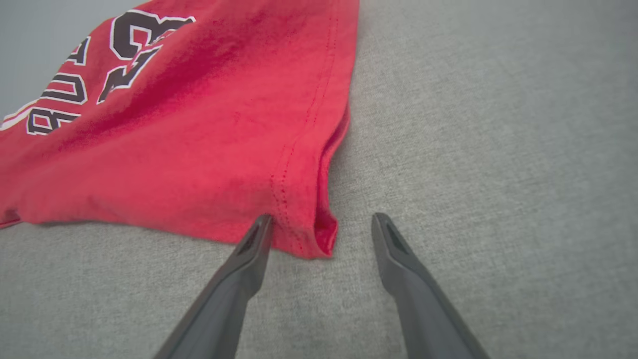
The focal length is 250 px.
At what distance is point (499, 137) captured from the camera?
10.0 cm

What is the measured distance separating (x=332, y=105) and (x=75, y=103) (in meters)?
0.194

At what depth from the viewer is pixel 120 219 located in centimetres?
12.7

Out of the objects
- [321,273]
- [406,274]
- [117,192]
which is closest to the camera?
[406,274]

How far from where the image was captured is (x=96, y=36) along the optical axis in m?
0.181

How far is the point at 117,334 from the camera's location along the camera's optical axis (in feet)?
0.338

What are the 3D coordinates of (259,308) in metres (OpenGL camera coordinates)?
(-0.022, -0.050, -0.096)

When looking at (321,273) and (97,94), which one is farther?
(97,94)

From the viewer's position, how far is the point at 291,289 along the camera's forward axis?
0.318ft

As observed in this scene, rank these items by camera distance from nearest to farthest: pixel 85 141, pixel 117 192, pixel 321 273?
pixel 321 273, pixel 117 192, pixel 85 141

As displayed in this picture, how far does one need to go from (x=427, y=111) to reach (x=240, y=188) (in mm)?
90

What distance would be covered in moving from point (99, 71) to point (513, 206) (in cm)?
27.0

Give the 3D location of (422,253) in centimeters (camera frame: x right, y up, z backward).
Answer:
(3.8, -2.6, -8.9)

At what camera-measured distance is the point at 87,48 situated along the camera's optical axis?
0.591ft

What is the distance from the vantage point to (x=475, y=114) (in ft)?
0.349

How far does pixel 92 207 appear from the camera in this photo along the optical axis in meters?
0.129

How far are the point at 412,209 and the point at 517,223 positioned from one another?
3.5 cm

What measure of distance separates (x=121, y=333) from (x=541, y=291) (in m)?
0.160

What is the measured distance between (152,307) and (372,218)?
0.100m

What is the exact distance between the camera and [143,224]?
4.71 inches

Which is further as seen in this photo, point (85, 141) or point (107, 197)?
point (85, 141)

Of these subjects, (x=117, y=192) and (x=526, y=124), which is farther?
(x=117, y=192)

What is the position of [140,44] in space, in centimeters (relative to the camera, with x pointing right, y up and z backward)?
(-13.4, 10.4, -18.2)
